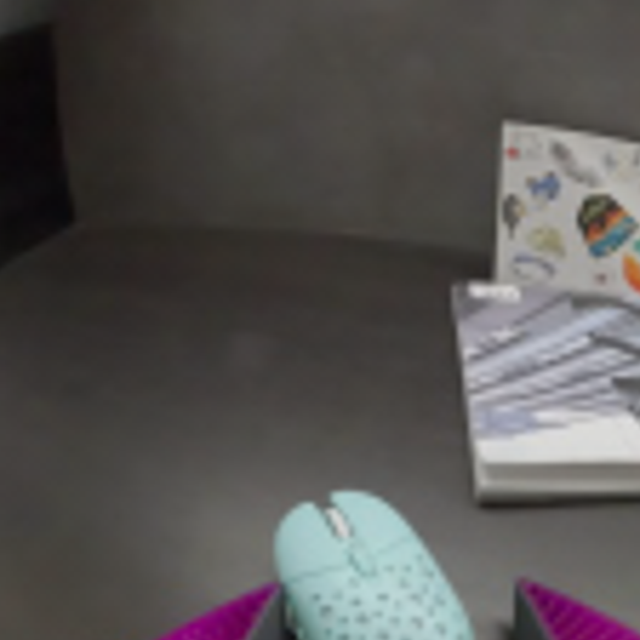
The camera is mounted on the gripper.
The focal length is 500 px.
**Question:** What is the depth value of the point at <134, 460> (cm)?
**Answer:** 27.8

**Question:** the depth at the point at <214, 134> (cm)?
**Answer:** 59.9

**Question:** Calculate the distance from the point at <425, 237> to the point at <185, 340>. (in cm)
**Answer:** 28.0

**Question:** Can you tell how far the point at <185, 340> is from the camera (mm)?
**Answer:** 400

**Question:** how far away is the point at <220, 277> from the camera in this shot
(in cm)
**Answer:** 50.7

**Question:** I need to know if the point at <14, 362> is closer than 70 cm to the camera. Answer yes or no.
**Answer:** yes

